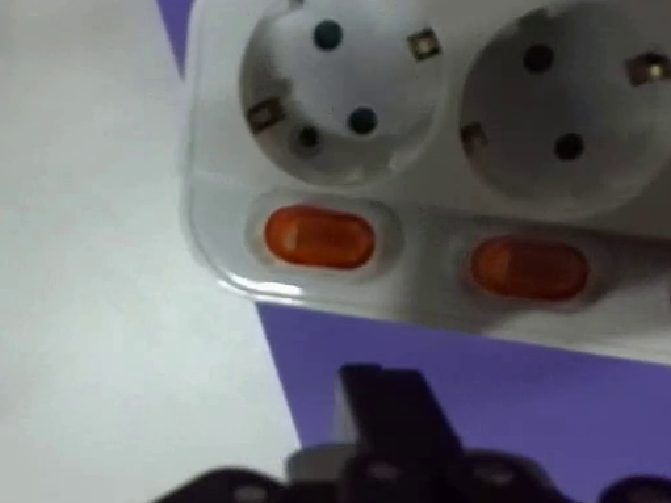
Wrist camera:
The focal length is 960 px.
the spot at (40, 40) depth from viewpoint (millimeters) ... 230
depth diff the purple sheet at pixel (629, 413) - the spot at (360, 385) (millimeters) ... 82
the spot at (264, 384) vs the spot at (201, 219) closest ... spot at (201, 219)
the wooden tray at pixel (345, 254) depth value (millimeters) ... Not found.
